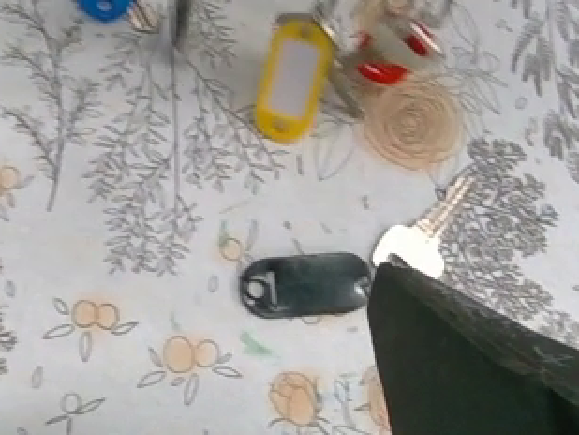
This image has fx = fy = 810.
The spot at pixel 87,261 is less than 5 inches from camera, true? Answer: No
The spot at pixel 506,220 is how far from the spot at pixel 87,261, in inches? Answer: 6.3
Say whether the spot at pixel 193,207 is located less than 8 inches from the camera that shot this. Answer: No
is the spot at pixel 506,220 closer than 22 inches to the camera Answer: Yes
The spot at pixel 568,147 vs the spot at pixel 257,413, which is nearer the lens? Answer: spot at pixel 257,413
